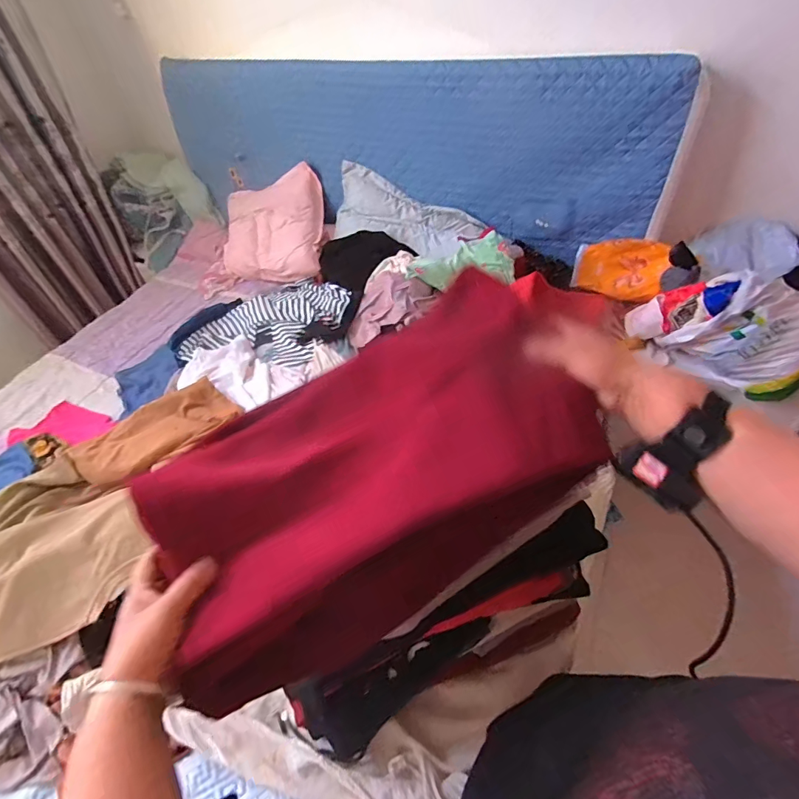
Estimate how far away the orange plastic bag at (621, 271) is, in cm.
130.1
